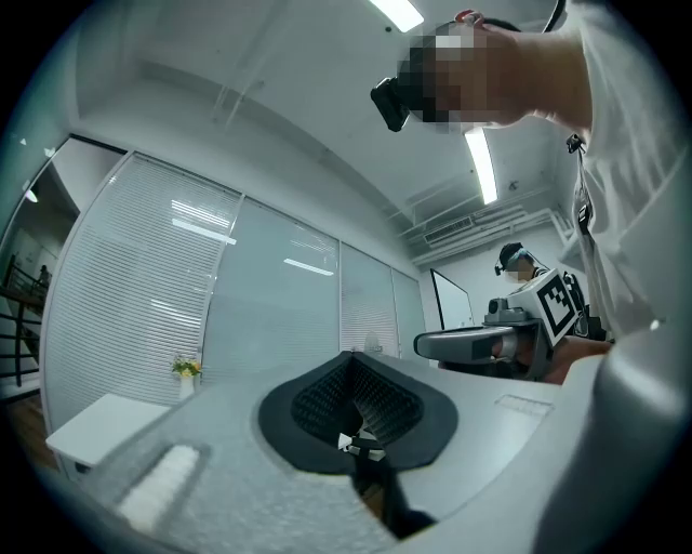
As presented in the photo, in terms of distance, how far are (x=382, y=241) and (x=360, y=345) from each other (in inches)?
65.78

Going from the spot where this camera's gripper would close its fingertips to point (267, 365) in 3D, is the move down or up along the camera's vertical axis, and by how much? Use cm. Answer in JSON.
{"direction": "down", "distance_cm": 56.1}

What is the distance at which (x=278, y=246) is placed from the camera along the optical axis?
4.345ft

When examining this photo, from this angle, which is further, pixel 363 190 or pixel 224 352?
pixel 363 190

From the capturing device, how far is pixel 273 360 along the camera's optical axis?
1009 millimetres

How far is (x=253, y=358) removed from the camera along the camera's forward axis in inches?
36.54

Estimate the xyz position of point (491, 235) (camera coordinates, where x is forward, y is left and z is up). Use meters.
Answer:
(2.179, -2.422, 0.682)

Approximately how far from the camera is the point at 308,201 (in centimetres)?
171.2

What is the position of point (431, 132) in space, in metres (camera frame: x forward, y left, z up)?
(1.463, -1.024, 1.736)

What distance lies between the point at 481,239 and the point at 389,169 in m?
1.933

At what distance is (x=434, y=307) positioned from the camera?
9.381ft

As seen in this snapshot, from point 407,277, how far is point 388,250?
2.088ft

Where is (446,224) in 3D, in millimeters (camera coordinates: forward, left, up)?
(2498, -1700, 885)

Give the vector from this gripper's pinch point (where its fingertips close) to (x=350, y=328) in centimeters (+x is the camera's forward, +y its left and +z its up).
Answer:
(146.7, -2.7, -47.1)

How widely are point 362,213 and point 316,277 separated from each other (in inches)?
57.93

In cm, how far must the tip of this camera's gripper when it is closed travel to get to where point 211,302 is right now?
115.2

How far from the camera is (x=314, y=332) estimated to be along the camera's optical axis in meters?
1.302

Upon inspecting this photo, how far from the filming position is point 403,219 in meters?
2.998

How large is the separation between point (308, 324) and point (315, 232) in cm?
93.4

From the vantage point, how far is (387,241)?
8.933 feet

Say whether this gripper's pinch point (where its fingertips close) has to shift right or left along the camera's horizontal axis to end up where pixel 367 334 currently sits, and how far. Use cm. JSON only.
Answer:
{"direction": "right", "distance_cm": 20.6}

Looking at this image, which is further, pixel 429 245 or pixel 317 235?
pixel 429 245

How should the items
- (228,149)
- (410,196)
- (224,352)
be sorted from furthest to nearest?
(410,196) → (228,149) → (224,352)

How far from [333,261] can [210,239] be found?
113.5 centimetres

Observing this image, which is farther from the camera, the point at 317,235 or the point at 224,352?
the point at 317,235

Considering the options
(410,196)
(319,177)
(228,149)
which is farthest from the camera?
(410,196)

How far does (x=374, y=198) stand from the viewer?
8.657 ft
